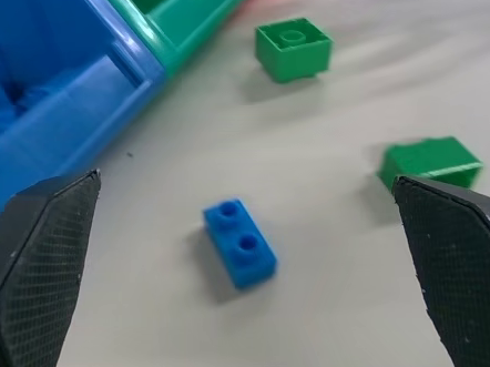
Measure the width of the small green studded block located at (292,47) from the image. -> roughly 1.7 inches
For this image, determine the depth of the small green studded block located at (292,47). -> Approximately 9.4 inches.
